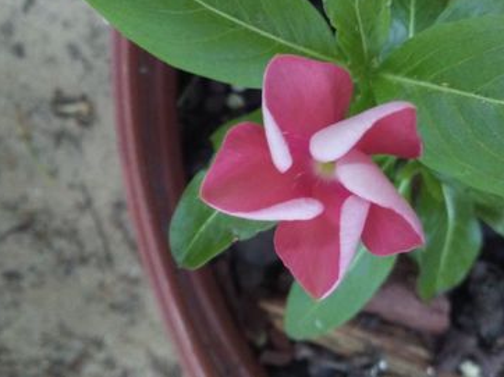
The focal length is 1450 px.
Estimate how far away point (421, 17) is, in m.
0.330
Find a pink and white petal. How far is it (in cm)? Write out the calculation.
Position in the image: (255, 181)
Edge pixels: (217, 155), (313, 217)
Span in pixels = sqrt((313 - 217)**2 + (217 - 155)**2) = 114 px
True span ~ 2.2 cm
Depth = focal length * true span / span in pixels = 1450 * 2.2 / 114 = 28.0 cm
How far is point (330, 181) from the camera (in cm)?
27.6
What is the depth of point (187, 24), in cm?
29.8
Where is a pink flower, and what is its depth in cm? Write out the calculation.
Position in the image: (318, 173)
Edge pixels: (270, 61), (351, 259)
Span in pixels = sqrt((351 - 270)**2 + (259 - 61)**2) = 214 px
True span ~ 4.0 cm
Depth = focal length * true span / span in pixels = 1450 * 4.0 / 214 = 27.1 cm
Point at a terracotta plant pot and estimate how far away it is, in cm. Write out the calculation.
Position in the image: (155, 212)
Edge pixels: (116, 34), (210, 373)
Span in pixels = sqrt((210 - 116)**2 + (373 - 34)**2) = 352 px
True span ~ 9.1 cm
Depth = focal length * true span / span in pixels = 1450 * 9.1 / 352 = 37.5 cm
